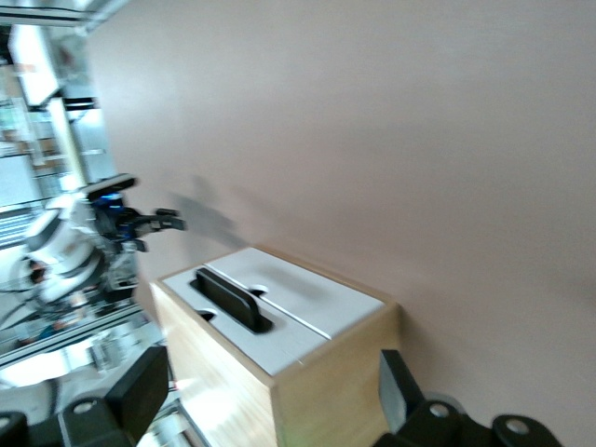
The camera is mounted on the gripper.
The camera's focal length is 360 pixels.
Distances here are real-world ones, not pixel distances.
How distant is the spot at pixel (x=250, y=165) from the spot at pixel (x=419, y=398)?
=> 57.1 cm.
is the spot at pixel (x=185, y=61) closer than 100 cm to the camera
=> Yes.
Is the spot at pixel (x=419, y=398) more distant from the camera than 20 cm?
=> No.
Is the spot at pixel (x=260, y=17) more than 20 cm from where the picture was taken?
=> Yes.
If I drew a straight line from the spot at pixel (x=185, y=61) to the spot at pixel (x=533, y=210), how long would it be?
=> 67.9 cm.
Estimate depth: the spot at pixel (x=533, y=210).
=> 31.0 cm.
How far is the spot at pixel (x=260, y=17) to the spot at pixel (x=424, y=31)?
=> 27.2 cm.
